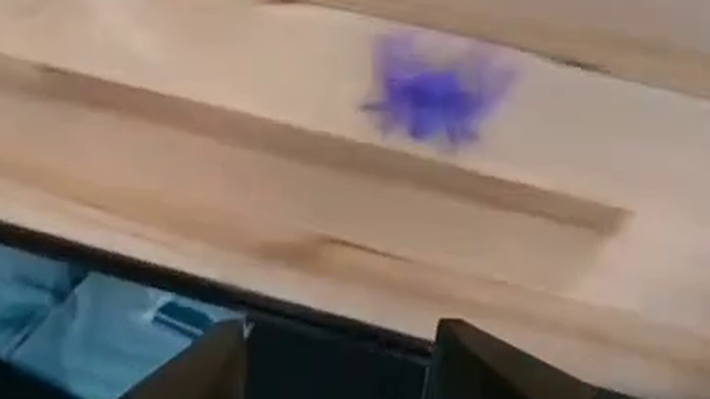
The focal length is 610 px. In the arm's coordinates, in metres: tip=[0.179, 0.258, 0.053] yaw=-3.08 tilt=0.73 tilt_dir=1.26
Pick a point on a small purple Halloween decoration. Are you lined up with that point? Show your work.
Small purple Halloween decoration: pixel (437, 90)
Where the gripper would land if it went straight down: (412, 132)
Offset right in the picture ≈ 0.003 m
Offset up in the picture ≈ 0.013 m
Picture right, in the arm's axes = (cos(yaw), sin(yaw)) = (cos(-3.08), sin(-3.08)) = (-0.998, -0.062)
Picture up, in the arm's axes = (-sin(yaw), cos(yaw)) = (0.062, -0.998)
Move = offset right × picture right + offset up × picture up = 0.003 × (-0.998, -0.062) + 0.013 × (0.062, -0.998) = (-0.002, -0.013) m
Goal = tip + move = (0.179, 0.258) + (-0.002, -0.013) = (0.177, 0.245) m
Distance to move = √((-0.002)² + (-0.013)²) = 0.013 m
Lined up (within 0.02 m)? 0.013 < 0.02, so yes
